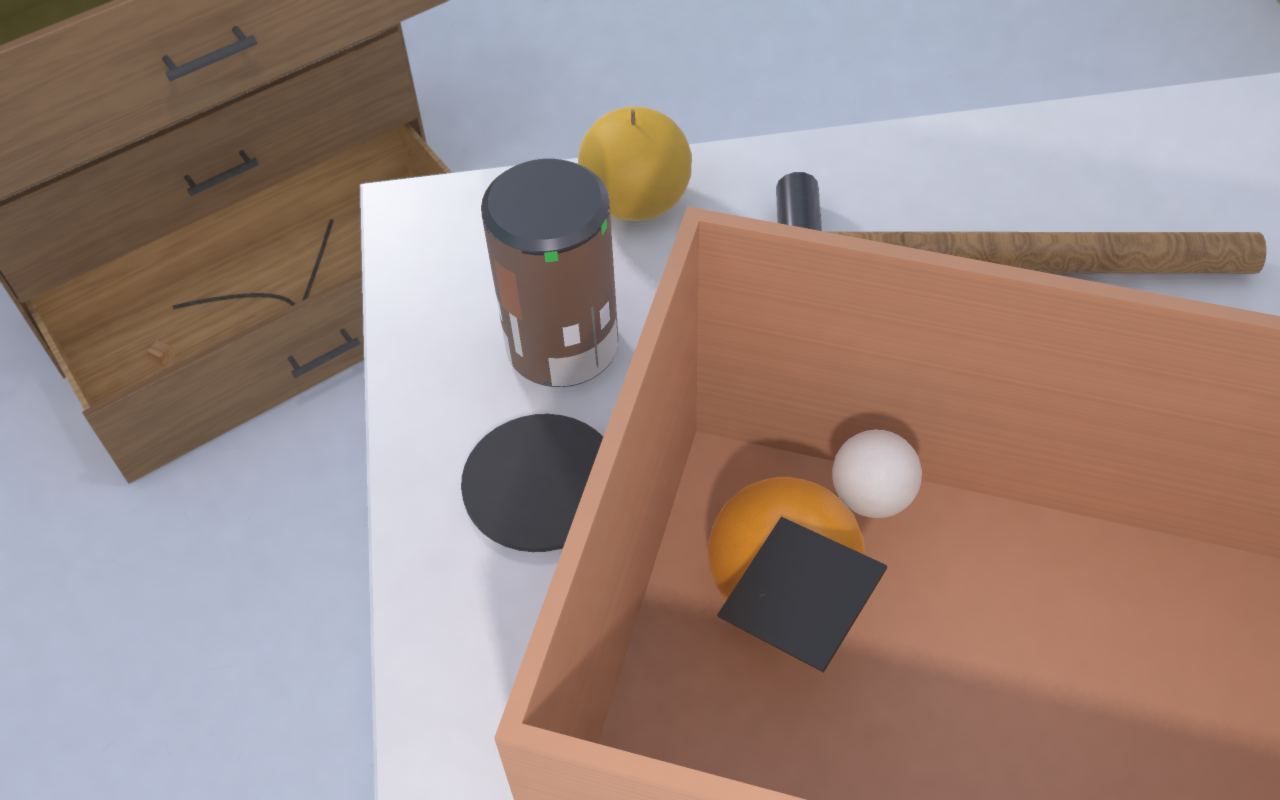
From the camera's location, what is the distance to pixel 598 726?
0.600 m

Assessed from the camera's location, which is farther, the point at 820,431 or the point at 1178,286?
the point at 1178,286

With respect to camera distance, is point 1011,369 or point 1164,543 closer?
point 1011,369

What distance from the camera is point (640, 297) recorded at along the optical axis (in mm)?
776

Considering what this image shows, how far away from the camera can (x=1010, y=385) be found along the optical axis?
0.609m

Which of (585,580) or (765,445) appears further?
(765,445)

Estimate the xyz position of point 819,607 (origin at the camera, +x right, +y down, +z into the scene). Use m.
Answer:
(0.078, 0.090, 0.559)

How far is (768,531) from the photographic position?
1.940 feet

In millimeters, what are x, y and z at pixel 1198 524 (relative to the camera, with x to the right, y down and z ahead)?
(284, 63, 654)

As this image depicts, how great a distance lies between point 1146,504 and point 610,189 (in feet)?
1.146

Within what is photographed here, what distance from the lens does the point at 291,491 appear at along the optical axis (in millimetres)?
1769

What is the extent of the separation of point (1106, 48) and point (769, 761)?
1993mm

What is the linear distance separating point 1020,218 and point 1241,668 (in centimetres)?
30.9

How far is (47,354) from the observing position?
1.924 metres

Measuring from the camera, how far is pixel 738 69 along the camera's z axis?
2260 mm

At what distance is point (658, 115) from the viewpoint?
0.781m

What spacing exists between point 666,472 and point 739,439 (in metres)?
0.081
